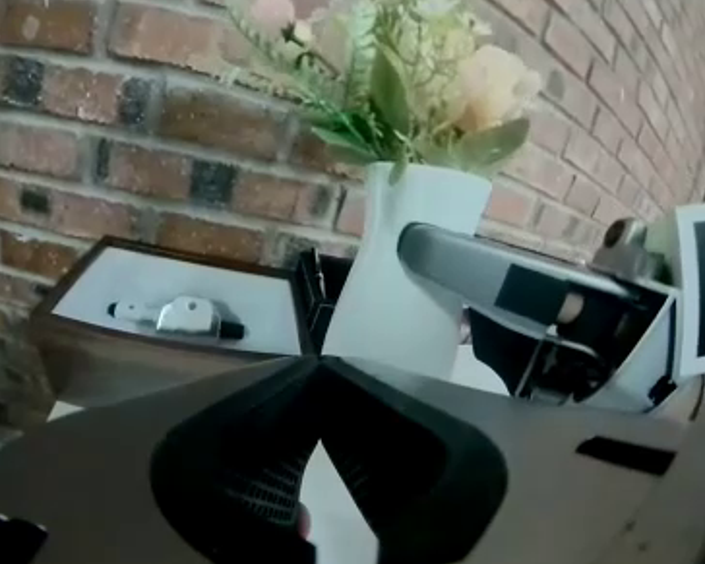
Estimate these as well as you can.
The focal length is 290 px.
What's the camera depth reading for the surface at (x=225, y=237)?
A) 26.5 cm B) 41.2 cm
A)
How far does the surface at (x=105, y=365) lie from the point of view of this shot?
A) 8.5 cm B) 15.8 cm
B)
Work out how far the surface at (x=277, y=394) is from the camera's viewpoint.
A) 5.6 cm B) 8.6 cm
B)
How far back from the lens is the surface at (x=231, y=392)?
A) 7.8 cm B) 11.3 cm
A)
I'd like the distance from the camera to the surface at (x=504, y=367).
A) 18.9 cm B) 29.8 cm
A)
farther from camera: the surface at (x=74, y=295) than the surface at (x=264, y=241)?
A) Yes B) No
B)
